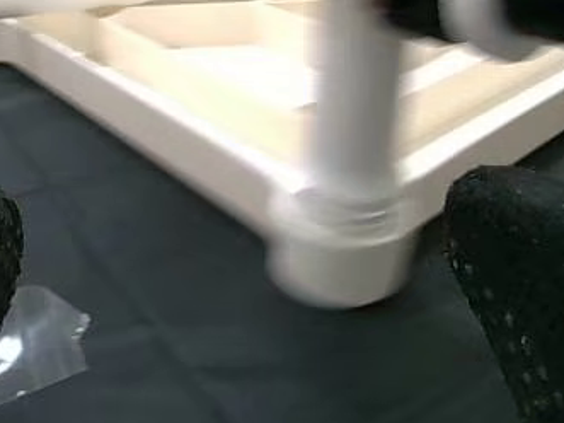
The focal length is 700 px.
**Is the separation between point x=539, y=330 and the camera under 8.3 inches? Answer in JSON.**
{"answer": true}

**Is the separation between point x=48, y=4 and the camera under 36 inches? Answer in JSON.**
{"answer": true}

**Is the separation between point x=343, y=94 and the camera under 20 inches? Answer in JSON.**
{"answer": true}

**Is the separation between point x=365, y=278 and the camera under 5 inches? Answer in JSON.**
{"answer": false}

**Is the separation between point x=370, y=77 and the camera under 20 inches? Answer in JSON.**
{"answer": true}

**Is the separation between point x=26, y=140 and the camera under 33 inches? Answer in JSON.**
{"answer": true}

